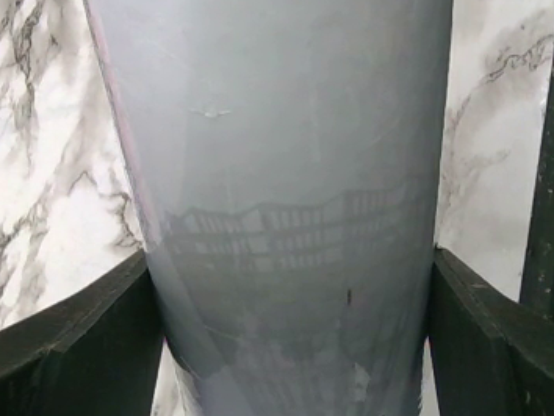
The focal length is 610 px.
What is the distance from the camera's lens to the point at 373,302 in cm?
11.1

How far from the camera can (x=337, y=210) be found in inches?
3.87

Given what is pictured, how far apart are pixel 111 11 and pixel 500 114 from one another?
0.862 ft

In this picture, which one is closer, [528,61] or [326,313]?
[326,313]

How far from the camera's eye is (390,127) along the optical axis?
0.10 m

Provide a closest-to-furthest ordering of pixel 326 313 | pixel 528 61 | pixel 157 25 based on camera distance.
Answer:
pixel 157 25 → pixel 326 313 → pixel 528 61

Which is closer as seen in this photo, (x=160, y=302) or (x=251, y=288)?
(x=251, y=288)

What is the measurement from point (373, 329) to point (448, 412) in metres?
0.03

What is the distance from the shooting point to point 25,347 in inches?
3.56

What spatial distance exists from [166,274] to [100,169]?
0.26 m

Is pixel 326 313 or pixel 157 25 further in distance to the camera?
pixel 326 313

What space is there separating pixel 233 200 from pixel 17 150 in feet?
1.04

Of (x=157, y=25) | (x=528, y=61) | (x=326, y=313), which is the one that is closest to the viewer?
(x=157, y=25)

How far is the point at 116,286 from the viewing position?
0.12 metres

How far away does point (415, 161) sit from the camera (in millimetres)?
102

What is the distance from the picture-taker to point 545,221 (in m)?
0.30

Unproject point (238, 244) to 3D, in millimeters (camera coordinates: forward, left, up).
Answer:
(101, 6, -6)

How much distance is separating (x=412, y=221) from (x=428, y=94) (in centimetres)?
2.3

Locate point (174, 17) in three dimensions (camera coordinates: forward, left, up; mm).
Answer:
(85, 14, 26)

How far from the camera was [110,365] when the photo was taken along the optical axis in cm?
10.9

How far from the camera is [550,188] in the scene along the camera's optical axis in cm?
30.6

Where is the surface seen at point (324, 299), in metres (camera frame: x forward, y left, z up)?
(0.107, -0.008, -0.016)
